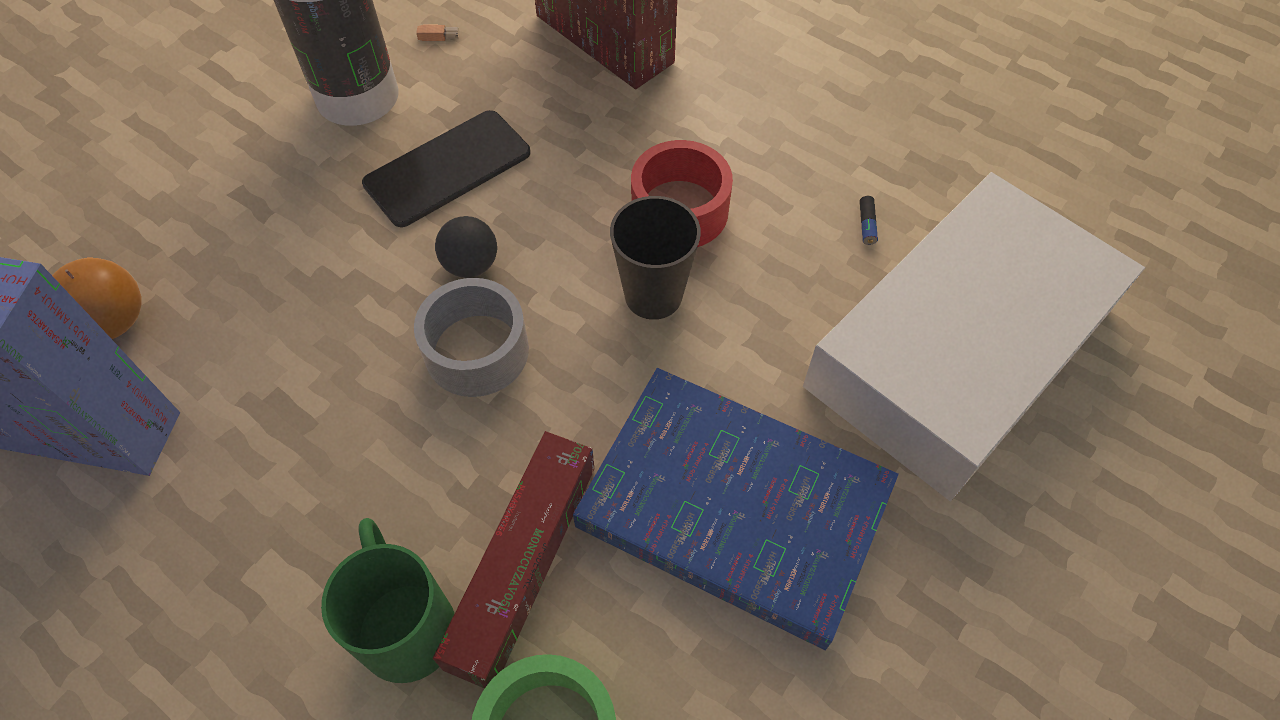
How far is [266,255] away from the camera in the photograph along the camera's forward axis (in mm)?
891

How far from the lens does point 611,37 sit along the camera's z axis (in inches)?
38.32

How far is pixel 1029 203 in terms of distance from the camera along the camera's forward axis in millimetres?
833

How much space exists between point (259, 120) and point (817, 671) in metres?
0.774

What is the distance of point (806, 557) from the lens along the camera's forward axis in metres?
0.712

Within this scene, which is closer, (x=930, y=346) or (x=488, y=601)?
(x=488, y=601)

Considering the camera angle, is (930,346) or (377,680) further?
(930,346)

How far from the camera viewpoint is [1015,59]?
102.7cm

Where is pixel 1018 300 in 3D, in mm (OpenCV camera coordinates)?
(318, -50, 781)

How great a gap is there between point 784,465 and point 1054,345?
242 mm

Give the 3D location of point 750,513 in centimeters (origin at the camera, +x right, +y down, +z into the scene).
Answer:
(8.7, 12.0, 73.0)

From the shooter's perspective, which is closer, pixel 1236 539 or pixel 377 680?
pixel 377 680

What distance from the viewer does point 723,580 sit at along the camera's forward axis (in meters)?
0.703

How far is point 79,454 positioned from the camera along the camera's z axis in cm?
76.0

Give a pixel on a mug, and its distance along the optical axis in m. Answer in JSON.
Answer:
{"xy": [386, 608], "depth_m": 0.717}

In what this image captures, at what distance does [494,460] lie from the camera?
0.784m

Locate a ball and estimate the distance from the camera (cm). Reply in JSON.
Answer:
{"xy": [466, 246], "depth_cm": 83.4}

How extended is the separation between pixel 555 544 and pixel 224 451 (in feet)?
0.982

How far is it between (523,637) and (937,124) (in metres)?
0.666
